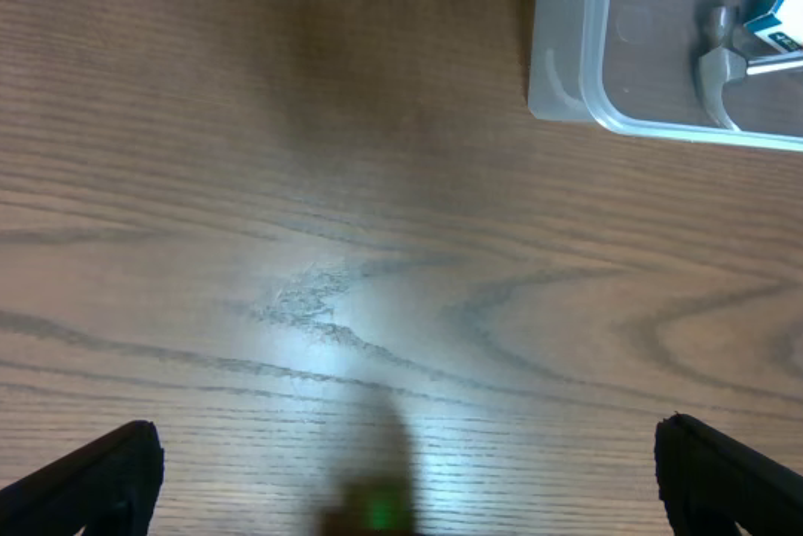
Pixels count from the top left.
1. Is 0.2 metres more than the distance from the fingertips to the hammer?
no
2. To point the jaws dead-on at the container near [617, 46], how much should they move horizontally and vertically in the end effector's frame, in m? Tell me briefly.
0.102 metres right and 0.066 metres up, then it's aligned.
3. How far forward along the approach axis does the container sit relative to the gripper's fingertips, in m? Tell me briefly.
Roughly 0.208 metres ahead of the tips.
